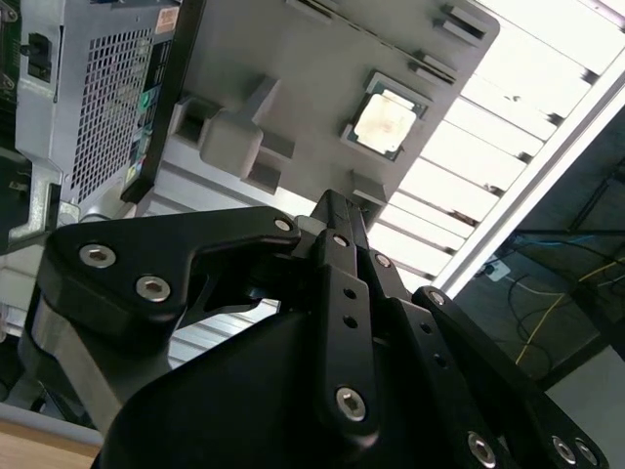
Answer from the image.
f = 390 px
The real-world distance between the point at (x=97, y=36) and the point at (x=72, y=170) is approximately 0.078 m.
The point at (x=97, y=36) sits 0.194 m from the camera.
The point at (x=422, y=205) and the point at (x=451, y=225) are 0.041 m apart.
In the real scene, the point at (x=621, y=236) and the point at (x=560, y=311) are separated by 0.378 m, point to point.
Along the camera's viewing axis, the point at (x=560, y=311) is 1.533 m out.
